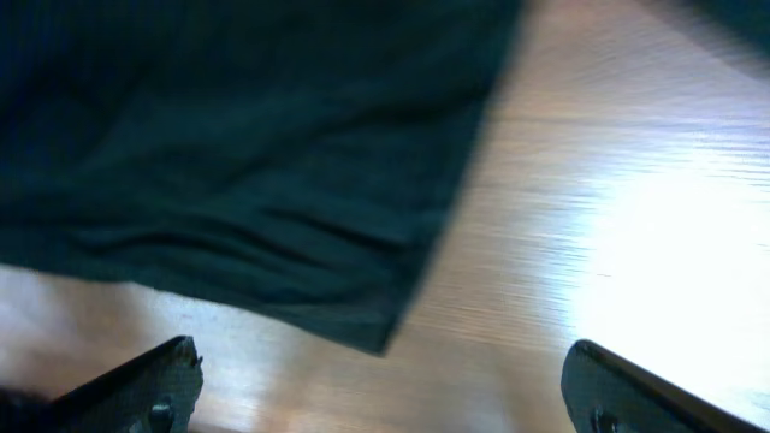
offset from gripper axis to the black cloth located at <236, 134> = 6.6 cm left, 3.1 cm up
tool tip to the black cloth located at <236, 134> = 12.6 cm
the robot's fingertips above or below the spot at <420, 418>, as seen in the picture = above
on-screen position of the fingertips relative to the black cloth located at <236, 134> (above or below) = below
